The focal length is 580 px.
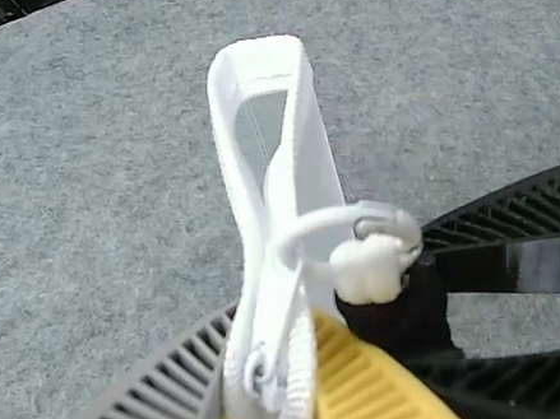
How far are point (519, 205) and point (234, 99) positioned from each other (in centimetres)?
7.5

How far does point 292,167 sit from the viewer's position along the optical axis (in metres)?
0.125

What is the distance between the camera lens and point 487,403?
101 mm

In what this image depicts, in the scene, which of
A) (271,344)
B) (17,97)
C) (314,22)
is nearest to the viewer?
(271,344)

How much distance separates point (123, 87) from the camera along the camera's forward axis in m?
0.450

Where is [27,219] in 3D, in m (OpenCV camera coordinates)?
(-0.163, 0.007, 0.380)

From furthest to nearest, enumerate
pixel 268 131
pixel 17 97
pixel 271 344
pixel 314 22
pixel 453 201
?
pixel 314 22, pixel 17 97, pixel 453 201, pixel 268 131, pixel 271 344

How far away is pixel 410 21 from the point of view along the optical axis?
19.32 inches

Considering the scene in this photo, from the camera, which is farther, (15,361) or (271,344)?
(15,361)

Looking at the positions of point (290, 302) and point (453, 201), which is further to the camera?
point (453, 201)

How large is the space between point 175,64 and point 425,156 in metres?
0.209

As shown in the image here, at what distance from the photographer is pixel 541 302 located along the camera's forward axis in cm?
34.0

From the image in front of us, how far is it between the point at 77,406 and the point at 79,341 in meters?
0.037

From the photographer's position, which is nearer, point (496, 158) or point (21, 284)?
point (21, 284)

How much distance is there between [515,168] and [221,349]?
0.340m

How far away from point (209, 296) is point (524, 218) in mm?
247

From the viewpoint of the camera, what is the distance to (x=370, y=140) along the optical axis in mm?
416

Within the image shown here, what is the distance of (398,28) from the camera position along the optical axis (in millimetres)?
486

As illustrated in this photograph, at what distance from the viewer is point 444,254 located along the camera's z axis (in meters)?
0.121

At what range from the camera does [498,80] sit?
1.468ft

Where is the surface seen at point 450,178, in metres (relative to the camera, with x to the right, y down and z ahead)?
(0.117, -0.021, 0.394)

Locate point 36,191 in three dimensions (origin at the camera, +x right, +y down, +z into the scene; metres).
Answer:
(-0.163, -0.012, 0.393)

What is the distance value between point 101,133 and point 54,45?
0.110 metres
